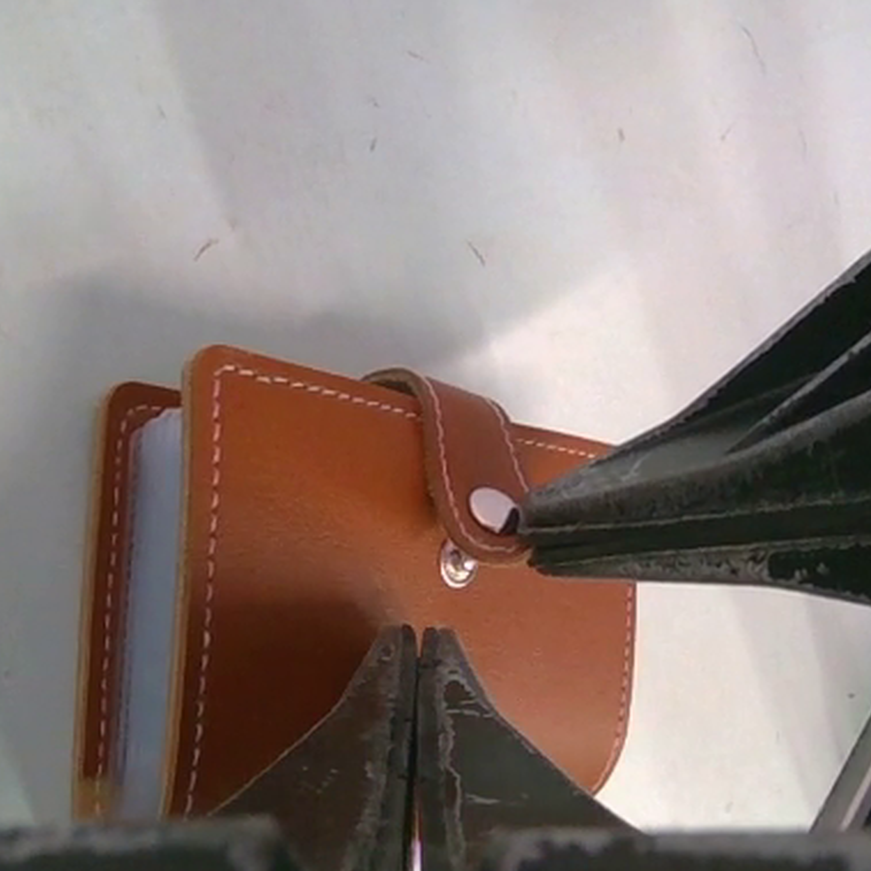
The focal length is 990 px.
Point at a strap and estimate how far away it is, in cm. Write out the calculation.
Position in the image: (474, 472)
Opposite edges: (425, 377), (518, 559)
Size in pixels = sqrt((518 - 425)^2 + (559 - 377)^2) = 204 px
Physical size: about 3.2 cm
Distance from the camera = focal length * physical size / size in pixels = 990 * 3.2 / 204 = 15.5 cm
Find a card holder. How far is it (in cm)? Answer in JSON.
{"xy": [359, 476], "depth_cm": 14.4}
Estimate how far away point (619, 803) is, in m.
0.240
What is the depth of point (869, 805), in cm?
34.8
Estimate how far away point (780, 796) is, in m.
0.304
